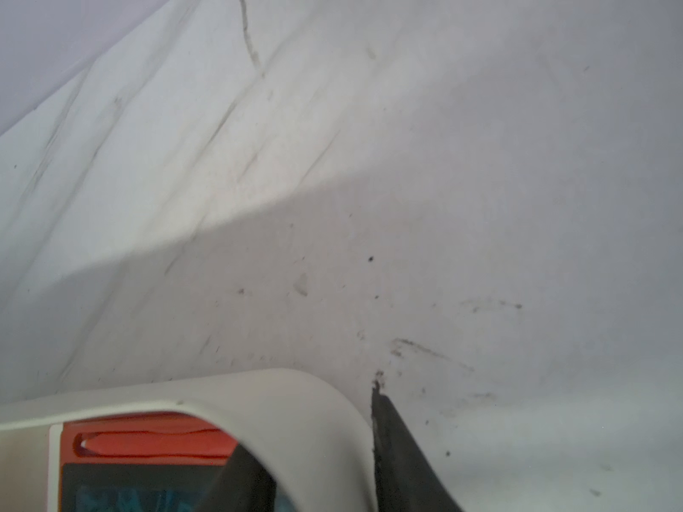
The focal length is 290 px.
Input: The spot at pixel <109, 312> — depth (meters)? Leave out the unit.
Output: 0.189
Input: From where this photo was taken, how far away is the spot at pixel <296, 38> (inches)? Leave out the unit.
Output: 6.6
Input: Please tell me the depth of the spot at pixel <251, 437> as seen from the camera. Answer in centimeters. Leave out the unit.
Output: 6.9
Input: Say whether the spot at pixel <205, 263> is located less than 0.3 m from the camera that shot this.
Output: yes
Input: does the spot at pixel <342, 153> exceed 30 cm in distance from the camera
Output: no
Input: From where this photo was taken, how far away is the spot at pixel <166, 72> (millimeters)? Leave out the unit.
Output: 197
